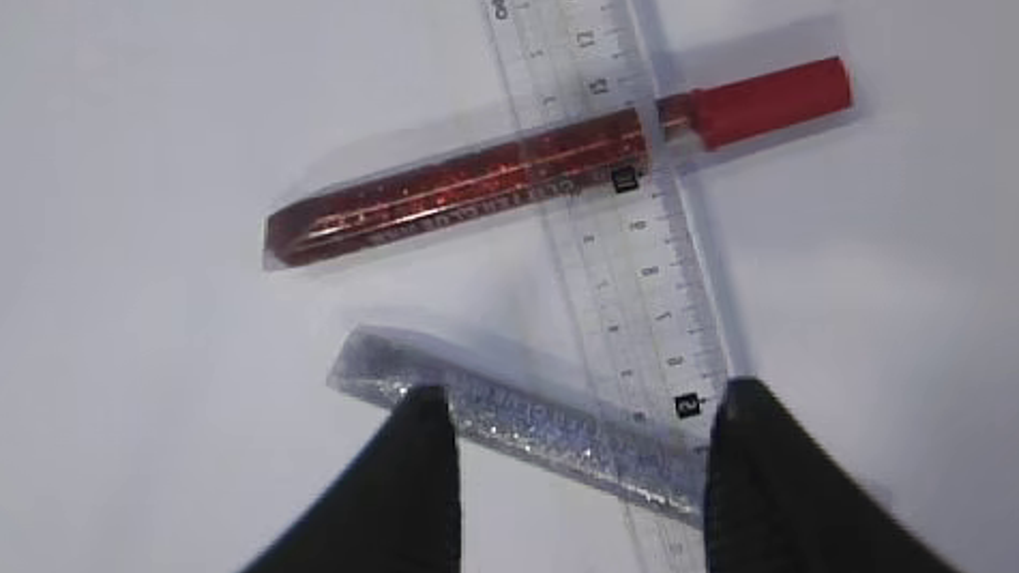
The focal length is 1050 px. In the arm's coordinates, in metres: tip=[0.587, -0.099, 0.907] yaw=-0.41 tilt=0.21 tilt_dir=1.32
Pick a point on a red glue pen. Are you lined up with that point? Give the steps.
Red glue pen: pixel (552, 162)
Going straight down, the gripper lands at: (584, 198)
Offset right in the picture ~ -0.007 m
Offset up in the picture ~ 0.008 m
Picture right, in the arm's axes = (cos(yaw), sin(yaw)) = (cos(-0.41), sin(-0.41)) = (0.917, -0.399)
Picture up, in the arm's axes = (-sin(yaw), cos(yaw)) = (0.399, 0.917)
Move = offset right * picture right + offset up * picture up = -0.007 * (0.917, -0.399) + 0.008 * (0.399, 0.917) = (-0.003, 0.010) m
Target = tip + move = (0.587, -0.099) + (-0.003, 0.010) = (0.584, -0.089) m
Distance to move = sqrt((-0.003)**2 + 0.010**2) = 0.010 m
Lined up (within 0.02 m)? 0.010 < 0.02, so yes
